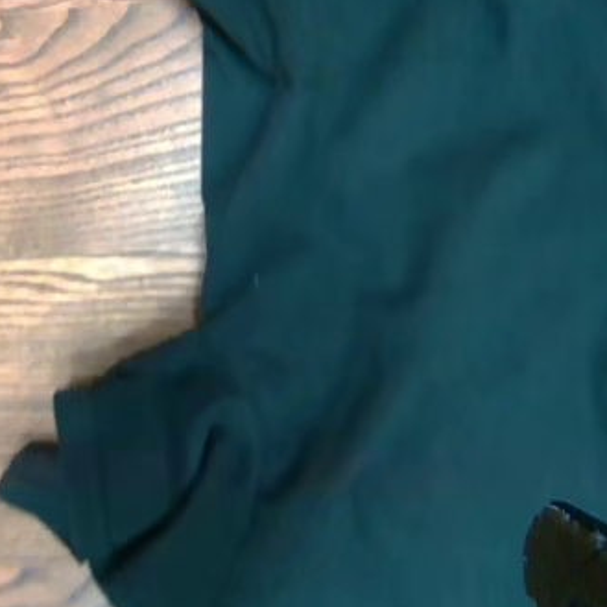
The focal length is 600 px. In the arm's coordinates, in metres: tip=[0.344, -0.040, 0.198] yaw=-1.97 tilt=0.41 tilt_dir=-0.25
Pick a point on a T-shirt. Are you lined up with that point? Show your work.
T-shirt: pixel (517, 294)
Spot straight below the gripper: (270, 357)
Gap right in the picture ≈ 0.118 m
Gap up in the picture ≈ 0.034 m
Picture right, in the arm's axes = (cos(yaw), sin(yaw)) = (cos(-1.97), sin(-1.97)) = (-0.389, -0.921)
Picture up, in the arm's axes = (-sin(yaw), cos(yaw)) = (0.921, -0.389)
Move = gap right × picture right + gap up × picture up = 0.118 × (-0.389, -0.921) + 0.034 × (0.921, -0.389) = (-0.015, -0.122) m
Goal = tip + move = (0.344, -0.040) + (-0.015, -0.122) = (0.329, -0.162) m
Length of the move = √((-0.015)² + (-0.122)²) = 0.123 m
Lined up (within 0.02 m)? 0.123 ≥ 0.02, so no
